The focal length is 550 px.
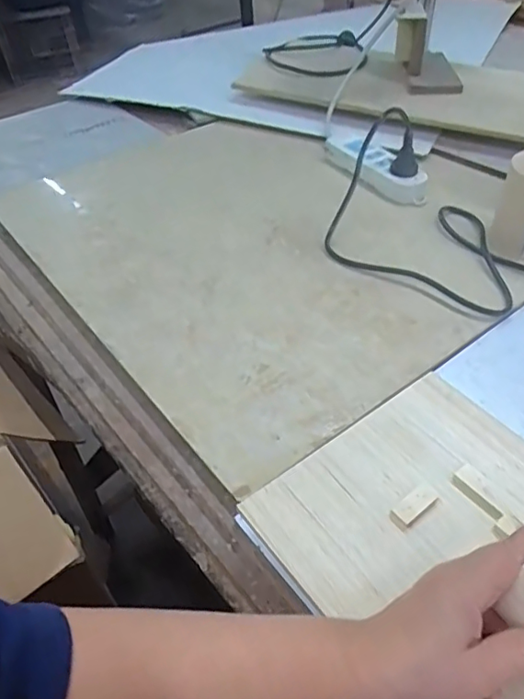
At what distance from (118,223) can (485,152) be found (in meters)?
0.553

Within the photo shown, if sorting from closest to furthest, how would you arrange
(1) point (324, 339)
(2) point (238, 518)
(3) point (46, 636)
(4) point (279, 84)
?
(3) point (46, 636), (2) point (238, 518), (1) point (324, 339), (4) point (279, 84)

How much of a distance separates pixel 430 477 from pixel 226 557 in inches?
6.62

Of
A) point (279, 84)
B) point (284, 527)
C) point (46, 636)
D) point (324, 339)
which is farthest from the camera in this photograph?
point (279, 84)

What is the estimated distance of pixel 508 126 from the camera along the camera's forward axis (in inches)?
31.91

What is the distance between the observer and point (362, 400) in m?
0.493

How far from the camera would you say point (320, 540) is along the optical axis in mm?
374

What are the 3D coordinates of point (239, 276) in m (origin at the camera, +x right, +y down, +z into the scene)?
(-0.025, -0.082, 0.626)

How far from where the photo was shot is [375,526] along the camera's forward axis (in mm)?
377

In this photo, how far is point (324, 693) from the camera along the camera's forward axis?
0.880ft

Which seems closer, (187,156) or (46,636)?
(46,636)

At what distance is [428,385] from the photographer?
0.463m

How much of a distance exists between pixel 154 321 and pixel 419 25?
0.625 meters

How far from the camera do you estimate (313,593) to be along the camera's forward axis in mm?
356

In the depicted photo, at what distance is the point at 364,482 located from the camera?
40.2cm

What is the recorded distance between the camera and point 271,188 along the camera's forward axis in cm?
74.5

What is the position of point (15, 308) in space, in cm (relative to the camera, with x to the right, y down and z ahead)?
(-28.7, -4.8, 65.4)

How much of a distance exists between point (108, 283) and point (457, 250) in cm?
40.2

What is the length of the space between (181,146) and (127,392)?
47.9 cm

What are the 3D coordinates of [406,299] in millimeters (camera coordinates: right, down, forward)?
(156, -53, 581)

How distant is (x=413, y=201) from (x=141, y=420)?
44.9cm

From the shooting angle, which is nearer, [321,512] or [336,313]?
[321,512]

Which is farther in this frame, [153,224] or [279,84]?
[279,84]
